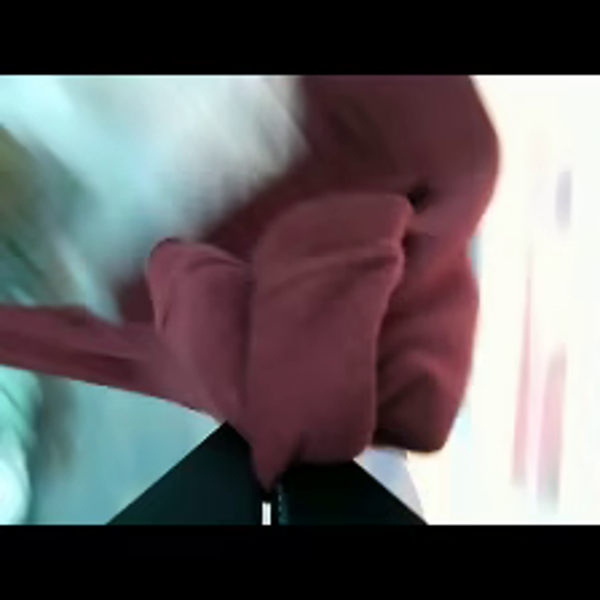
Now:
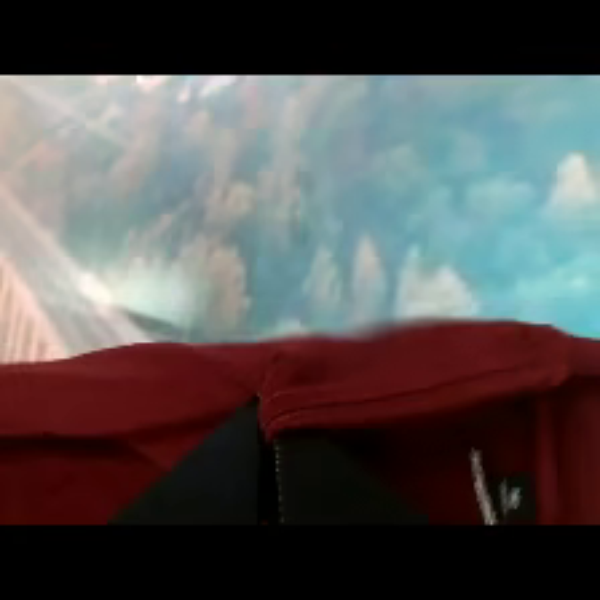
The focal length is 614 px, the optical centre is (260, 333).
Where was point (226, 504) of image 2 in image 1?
on the gripper
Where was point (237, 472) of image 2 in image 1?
on the gripper
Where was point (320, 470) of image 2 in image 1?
on the gripper
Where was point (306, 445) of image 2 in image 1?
on the gripper
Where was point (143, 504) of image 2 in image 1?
on the gripper
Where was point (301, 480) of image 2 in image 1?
on the gripper
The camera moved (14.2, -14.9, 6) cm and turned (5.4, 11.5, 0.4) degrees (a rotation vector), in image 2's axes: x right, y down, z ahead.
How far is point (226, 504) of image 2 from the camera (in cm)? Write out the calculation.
Same point in image 1: it moves with the camera, so can't triangulate
Depth by eye: about 13.0 cm
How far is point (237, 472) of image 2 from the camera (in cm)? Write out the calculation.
Same point in image 1: it moves with the camera, so can't triangulate
Depth by eye: about 14.4 cm
